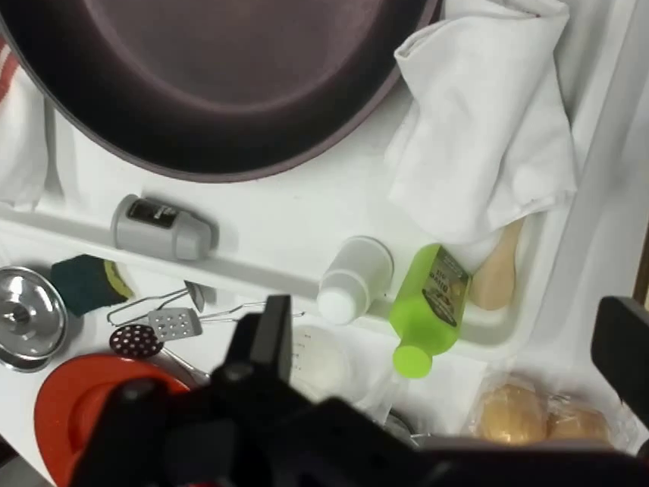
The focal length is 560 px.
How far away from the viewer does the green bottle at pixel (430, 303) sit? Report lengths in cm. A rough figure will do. Approximately 34 centimeters.
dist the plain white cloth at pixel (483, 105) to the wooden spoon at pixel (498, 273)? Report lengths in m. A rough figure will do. About 0.14 meters apart.
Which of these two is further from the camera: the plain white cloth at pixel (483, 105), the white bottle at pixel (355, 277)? The more distant is the white bottle.
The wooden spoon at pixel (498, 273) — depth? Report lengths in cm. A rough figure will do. Roughly 39 centimeters.
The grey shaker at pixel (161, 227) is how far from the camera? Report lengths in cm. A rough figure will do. Its depth is about 43 centimeters.
